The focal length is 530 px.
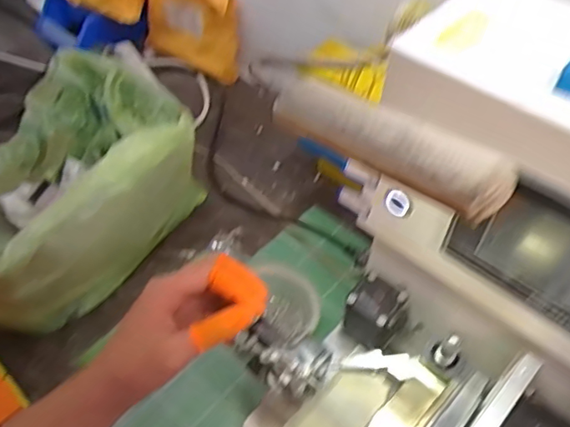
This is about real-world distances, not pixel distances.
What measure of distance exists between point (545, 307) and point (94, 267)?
0.411 metres

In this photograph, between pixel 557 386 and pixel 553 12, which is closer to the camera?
pixel 553 12

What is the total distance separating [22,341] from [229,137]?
0.375 m

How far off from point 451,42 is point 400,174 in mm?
139

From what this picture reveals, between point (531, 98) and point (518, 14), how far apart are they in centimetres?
7.7

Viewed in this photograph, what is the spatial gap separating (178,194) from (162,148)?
0.056 meters

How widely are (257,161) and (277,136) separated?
2.08 inches

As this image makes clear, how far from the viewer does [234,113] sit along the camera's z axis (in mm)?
771

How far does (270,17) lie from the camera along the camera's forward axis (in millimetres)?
736

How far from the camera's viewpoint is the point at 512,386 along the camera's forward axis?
306 mm

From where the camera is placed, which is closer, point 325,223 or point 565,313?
point 565,313

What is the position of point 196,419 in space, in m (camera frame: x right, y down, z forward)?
(-0.083, 0.193, 0.493)

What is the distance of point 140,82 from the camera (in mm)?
666

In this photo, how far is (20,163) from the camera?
1.866ft

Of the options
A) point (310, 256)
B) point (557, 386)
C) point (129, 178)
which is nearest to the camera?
point (557, 386)

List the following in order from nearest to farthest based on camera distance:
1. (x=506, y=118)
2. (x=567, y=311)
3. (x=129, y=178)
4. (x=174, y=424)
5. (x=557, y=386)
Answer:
1. (x=506, y=118)
2. (x=567, y=311)
3. (x=557, y=386)
4. (x=174, y=424)
5. (x=129, y=178)

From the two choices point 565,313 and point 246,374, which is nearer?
point 565,313

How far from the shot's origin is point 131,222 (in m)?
0.550

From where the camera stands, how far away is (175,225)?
61.9 cm

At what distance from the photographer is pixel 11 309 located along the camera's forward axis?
1.649ft

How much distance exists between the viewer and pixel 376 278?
478 millimetres

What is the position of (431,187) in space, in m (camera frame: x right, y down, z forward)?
(0.048, -0.009, 0.178)

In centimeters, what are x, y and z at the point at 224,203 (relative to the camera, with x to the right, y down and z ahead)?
(-7.8, -1.3, 66.8)
